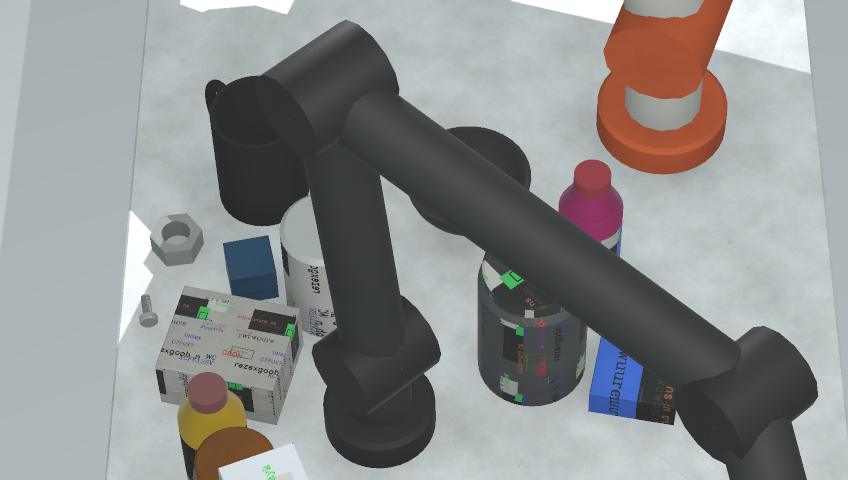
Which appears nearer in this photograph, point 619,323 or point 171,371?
point 619,323

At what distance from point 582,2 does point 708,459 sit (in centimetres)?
49.0

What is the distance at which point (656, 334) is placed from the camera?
6.053 ft

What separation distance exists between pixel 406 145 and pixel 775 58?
25.12 inches

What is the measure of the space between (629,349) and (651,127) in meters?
0.47

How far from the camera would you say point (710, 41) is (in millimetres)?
2197

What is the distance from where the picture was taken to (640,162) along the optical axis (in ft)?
7.53

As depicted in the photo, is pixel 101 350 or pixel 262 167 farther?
pixel 101 350

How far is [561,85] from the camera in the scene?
93.15 inches

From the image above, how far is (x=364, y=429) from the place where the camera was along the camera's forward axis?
6.953 ft

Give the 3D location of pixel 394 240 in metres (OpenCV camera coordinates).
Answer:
(-0.025, 0.000, 2.270)

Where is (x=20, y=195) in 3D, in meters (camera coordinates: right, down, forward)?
(-0.486, -0.054, 3.222)

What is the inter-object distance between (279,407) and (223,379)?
0.419 feet

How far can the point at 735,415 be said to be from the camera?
183.0cm

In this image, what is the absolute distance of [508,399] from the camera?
7.098 feet

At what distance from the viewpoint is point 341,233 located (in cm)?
193.7

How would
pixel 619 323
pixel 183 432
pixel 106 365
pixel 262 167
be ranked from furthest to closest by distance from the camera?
pixel 106 365, pixel 262 167, pixel 183 432, pixel 619 323
